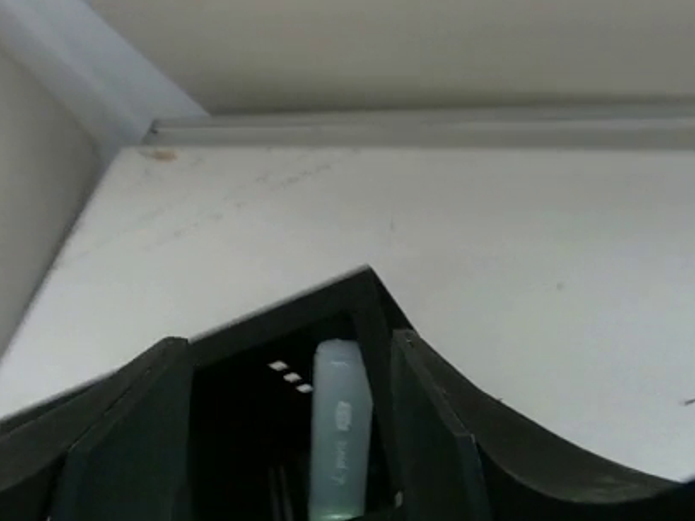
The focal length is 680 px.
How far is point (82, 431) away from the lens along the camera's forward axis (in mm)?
89

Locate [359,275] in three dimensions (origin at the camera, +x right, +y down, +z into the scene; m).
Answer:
(0.004, 0.006, 0.259)

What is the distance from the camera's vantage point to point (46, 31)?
2.091 feet

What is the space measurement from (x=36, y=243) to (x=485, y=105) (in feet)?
1.415

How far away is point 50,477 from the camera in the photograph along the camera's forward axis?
0.073 m

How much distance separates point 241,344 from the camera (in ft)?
0.868

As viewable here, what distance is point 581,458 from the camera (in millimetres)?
81

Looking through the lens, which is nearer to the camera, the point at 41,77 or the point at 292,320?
the point at 292,320

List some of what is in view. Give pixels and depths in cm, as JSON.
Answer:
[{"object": "pale translucent stick", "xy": [338, 434], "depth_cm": 25.5}]

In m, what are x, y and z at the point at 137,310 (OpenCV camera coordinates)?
(-0.153, 0.036, 0.486)

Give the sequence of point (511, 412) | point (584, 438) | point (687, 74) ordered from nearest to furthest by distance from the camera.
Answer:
1. point (511, 412)
2. point (584, 438)
3. point (687, 74)

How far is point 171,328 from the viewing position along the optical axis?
1.519ft

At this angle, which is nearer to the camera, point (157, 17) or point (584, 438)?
point (584, 438)

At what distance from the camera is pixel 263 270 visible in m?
0.458

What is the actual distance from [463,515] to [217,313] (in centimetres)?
39.1

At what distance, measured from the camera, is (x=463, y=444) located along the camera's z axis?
0.085m

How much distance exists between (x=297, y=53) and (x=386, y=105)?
0.259ft

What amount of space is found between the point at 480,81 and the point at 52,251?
1.431 ft
